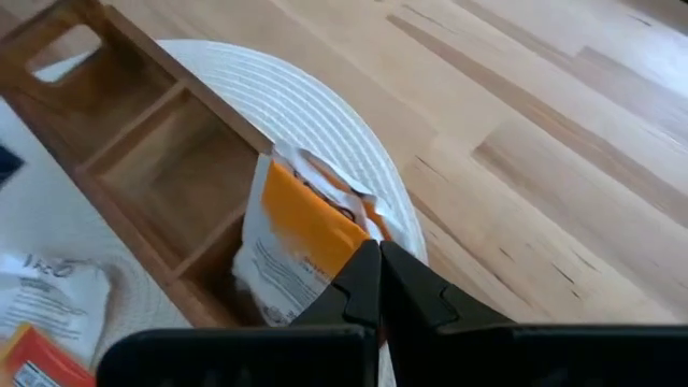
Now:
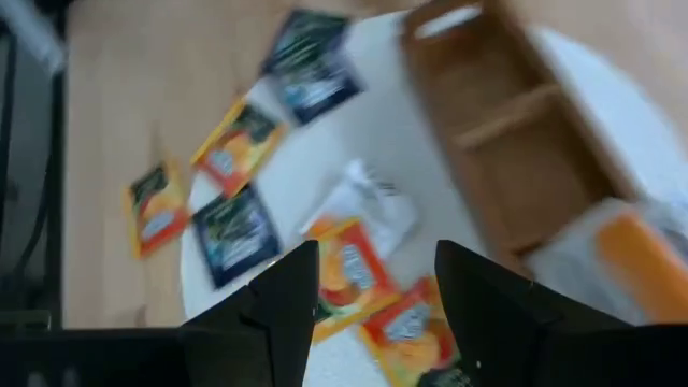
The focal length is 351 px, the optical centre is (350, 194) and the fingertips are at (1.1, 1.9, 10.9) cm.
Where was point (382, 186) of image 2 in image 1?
[56, 268]
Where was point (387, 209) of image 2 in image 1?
[67, 293]
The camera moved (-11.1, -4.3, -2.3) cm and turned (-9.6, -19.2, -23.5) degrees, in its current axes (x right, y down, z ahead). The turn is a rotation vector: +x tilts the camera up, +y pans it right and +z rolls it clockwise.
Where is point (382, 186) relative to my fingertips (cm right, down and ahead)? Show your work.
Same point in image 1: (56, 268)
Lens distortion: small
Corrected for the turn = (56, 268) rotated by (9.6, 19.2, 23.5) degrees = (221, 122)
Parallax in x = 221 − 382 = -161 px
Pixels from centre = 221 − 350 = -129 px
Depth = (focal length × move right − pixels from centre × move ahead) ÷ parallax = (351 × (-11.1) − (-129) × (-2.3)) ÷ (-161) = (-3896.1 − 296.7) ÷ (-161) = -4192.8 ÷ (-161) = 26.0 cm
Right of the camera = (x − centre x) × depth ÷ focal length = (382 − 350) × 26.0 ÷ 351 = 2.4 cm
Down from the camera = (y − centre y) × depth ÷ focal length = (186 − 194) × 26.0 ÷ 351 = -0.6 cm
From the fingertips = (right, down, depth) − fingertips = (2.4, -0.6, 26.0) − (1.1, 1.9, 10.9) = (1.3, -2.5, 15.1) cm
Between the fingers? no
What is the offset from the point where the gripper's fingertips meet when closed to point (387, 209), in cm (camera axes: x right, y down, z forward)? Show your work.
Same point in image 1: (67, 293)
Lens distortion: small
Corrected for the turn = (67, 293) rotated by (9.6, 19.2, 23.5) degrees = (222, 144)
Parallax in x = 222 − 387 = -165 px
Pixels from centre = 222 − 350 = -128 px
Depth = (focal length × move right − pixels from centre × move ahead) ÷ parallax = (351 × (-11.1) − (-128) × (-2.3)) ÷ (-165) = (-3896.1 − 294.4) ÷ (-165) = -4190.5 ÷ (-165) = 25.4 cm
Right of the camera = (x − centre x) × depth ÷ focal length = (387 − 350) × 25.4 ÷ 351 = 2.7 cm
Down from the camera = (y − centre y) × depth ÷ focal length = (209 − 194) × 25.4 ÷ 351 = 1.1 cm
From the fingertips = (right, down, depth) − fingertips = (2.7, 1.1, 25.4) − (1.1, 1.9, 10.9) = (1.6, -0.8, 14.5) cm
Between the fingers? no
